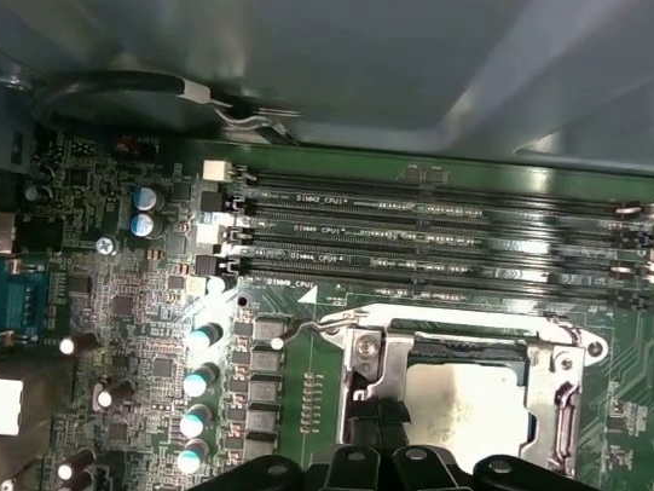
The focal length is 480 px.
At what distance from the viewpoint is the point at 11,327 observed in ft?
0.552

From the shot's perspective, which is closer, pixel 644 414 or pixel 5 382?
pixel 5 382

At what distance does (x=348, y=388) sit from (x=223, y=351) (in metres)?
0.047

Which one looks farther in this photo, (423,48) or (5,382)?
(5,382)

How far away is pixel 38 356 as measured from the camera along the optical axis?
16.7cm

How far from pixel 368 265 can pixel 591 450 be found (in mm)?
106

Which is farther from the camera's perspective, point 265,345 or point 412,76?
point 265,345

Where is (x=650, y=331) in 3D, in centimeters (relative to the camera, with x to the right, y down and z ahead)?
(11.8, 3.2, 16.8)

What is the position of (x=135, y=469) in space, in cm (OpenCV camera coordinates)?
(-6.9, 8.1, 17.6)

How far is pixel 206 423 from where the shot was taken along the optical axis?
0.170 meters

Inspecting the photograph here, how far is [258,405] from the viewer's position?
0.170 metres

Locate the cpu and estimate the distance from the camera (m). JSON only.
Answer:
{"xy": [476, 408], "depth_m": 0.162}

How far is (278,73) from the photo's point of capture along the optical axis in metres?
0.113

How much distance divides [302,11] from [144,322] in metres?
0.132

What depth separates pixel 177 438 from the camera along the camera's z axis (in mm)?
175

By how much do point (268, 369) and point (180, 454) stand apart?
0.042 meters

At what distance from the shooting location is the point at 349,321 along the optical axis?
0.170 metres

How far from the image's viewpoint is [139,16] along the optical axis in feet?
0.293
